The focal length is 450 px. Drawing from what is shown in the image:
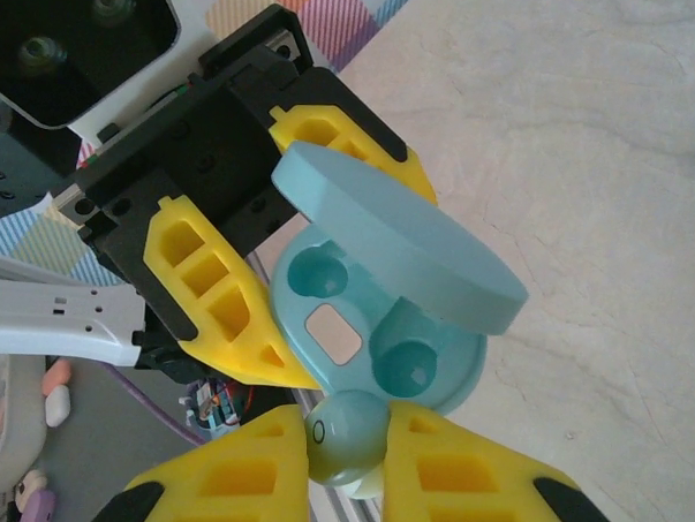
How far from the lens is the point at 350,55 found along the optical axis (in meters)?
0.682

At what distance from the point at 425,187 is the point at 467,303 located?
0.179 ft

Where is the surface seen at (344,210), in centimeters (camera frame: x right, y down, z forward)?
(-0.1, -0.9, 8.0)

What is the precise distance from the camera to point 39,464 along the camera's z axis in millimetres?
685

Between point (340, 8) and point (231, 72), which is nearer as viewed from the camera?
point (231, 72)

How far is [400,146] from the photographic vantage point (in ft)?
0.409

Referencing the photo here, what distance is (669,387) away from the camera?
0.985 ft

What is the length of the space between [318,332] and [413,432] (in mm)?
36

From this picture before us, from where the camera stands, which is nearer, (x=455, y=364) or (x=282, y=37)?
(x=455, y=364)

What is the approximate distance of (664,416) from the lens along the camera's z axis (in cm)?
29.6

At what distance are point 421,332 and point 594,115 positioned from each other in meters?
0.389

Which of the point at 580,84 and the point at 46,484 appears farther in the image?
the point at 46,484

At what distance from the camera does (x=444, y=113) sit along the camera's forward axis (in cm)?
49.4

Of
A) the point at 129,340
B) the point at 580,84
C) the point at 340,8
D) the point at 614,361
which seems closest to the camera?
the point at 614,361

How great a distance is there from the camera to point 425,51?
1.789ft

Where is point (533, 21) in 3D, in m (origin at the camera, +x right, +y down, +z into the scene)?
(0.194, -0.250, 0.472)

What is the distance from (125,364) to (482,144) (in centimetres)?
39.5

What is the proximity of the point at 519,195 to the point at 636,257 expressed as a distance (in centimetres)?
10.9

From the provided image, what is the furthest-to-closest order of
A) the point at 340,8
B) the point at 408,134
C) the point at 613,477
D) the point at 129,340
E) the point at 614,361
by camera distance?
the point at 340,8
the point at 408,134
the point at 129,340
the point at 614,361
the point at 613,477

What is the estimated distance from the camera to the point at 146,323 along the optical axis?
39.6cm

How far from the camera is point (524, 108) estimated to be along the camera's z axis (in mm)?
439

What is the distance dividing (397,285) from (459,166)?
0.409 metres

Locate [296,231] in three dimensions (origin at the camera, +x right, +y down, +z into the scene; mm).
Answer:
(-62, -37, 554)
